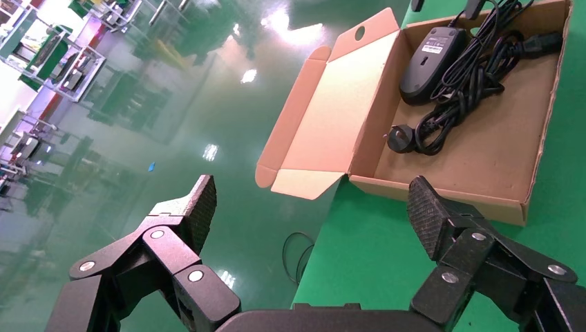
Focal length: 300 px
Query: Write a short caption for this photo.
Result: Robot gripper near a box of electrical parts
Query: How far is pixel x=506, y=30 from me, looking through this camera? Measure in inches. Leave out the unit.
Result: 14.0
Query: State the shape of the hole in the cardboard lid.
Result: Round or oval
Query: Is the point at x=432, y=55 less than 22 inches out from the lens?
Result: yep
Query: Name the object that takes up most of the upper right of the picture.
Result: It is an open cardboard box.
